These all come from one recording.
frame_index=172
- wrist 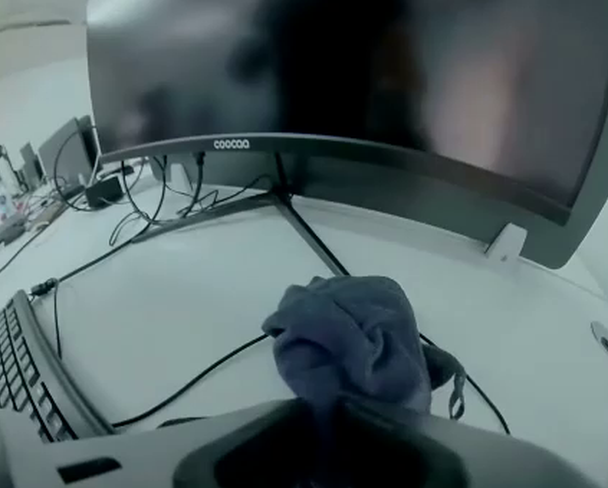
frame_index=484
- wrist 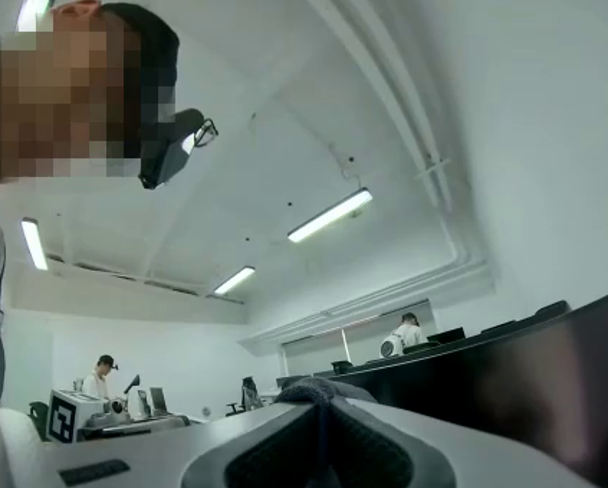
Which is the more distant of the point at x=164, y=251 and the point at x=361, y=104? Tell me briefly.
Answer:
It's the point at x=164, y=251.
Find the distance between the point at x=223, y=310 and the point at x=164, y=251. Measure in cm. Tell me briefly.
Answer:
Approximately 215.4 centimetres.
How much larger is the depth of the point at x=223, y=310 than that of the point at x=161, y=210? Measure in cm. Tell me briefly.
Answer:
Something like 221.8 centimetres.
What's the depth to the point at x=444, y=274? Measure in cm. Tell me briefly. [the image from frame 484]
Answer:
I'd say 268.7 centimetres.
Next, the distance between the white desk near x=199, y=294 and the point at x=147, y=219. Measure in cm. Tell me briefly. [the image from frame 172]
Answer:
Approximately 22.3 centimetres.
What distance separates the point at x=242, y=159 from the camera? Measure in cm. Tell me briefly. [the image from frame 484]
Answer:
Estimated at 247.4 centimetres.
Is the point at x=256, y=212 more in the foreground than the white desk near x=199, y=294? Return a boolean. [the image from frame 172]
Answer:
False
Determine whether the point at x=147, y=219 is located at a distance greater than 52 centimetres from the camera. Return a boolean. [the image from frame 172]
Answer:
False
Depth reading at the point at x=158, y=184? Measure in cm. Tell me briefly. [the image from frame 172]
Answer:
The point at x=158, y=184 sits about 50.0 centimetres away.
